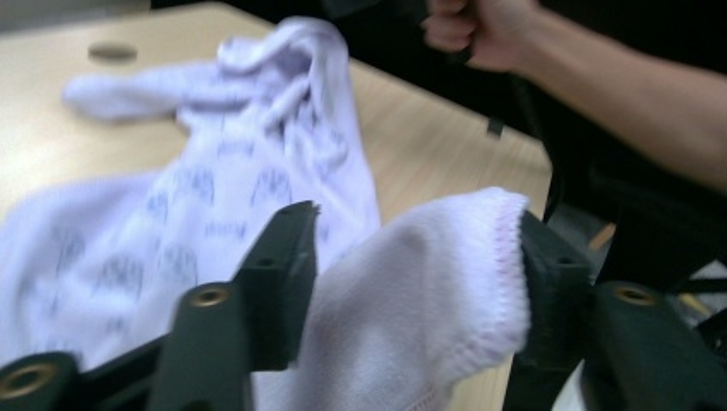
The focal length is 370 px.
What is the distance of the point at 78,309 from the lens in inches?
8.31

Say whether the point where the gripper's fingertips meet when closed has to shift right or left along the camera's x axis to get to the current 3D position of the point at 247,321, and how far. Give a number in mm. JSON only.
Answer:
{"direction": "left", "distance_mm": 32}

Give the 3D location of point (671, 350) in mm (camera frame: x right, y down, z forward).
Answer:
(44, 21, 52)

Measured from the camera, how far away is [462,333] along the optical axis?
78 millimetres

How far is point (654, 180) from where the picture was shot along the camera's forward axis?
37.4cm

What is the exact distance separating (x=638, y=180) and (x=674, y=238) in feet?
0.237

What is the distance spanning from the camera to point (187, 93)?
36.4 centimetres

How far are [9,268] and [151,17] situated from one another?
45.1 cm

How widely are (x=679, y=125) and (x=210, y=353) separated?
16.79 inches

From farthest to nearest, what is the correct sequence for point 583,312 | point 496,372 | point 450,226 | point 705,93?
point 705,93 → point 496,372 → point 450,226 → point 583,312

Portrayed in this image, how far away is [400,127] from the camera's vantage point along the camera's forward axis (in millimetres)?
460

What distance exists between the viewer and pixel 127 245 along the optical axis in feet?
0.779

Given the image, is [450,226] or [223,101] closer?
[450,226]

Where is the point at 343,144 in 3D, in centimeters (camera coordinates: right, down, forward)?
(-2.0, -6.2, 37.8)

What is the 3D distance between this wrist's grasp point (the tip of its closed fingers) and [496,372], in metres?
0.186

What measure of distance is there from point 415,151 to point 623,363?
384 millimetres

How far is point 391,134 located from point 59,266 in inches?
13.04

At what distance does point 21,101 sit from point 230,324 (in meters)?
0.418

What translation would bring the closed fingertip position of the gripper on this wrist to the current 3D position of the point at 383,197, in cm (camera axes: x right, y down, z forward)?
(0.9, -1.5, 24.0)

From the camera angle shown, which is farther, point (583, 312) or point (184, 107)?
point (184, 107)

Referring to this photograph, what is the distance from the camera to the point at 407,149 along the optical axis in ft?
1.393

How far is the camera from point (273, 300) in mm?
71

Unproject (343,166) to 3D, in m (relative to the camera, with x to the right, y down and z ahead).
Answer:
(-0.019, -0.038, 0.362)

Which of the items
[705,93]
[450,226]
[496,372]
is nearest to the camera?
[450,226]

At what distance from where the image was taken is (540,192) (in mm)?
422

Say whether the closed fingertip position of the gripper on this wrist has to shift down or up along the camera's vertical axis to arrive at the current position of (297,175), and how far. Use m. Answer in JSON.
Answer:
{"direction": "up", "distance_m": 0.034}
